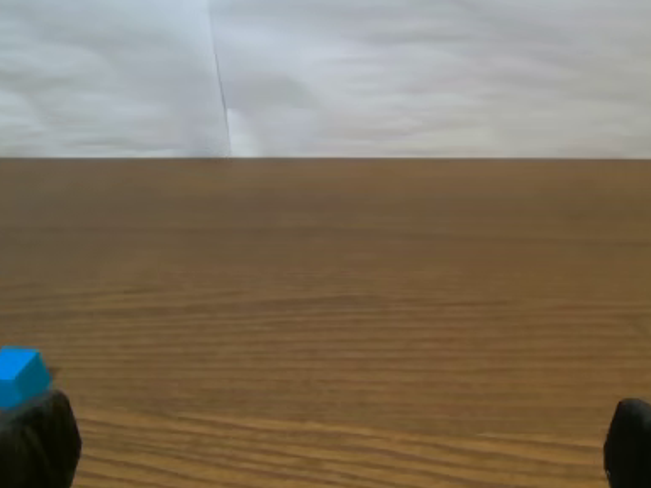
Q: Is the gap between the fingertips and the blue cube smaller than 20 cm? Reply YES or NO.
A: NO.
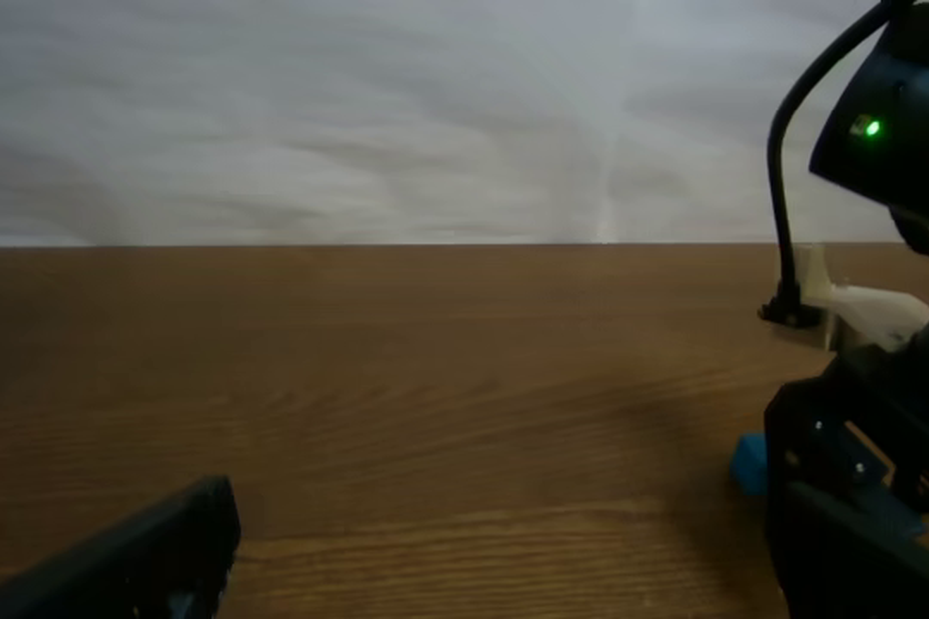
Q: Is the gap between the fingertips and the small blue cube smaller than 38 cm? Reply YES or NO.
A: YES.
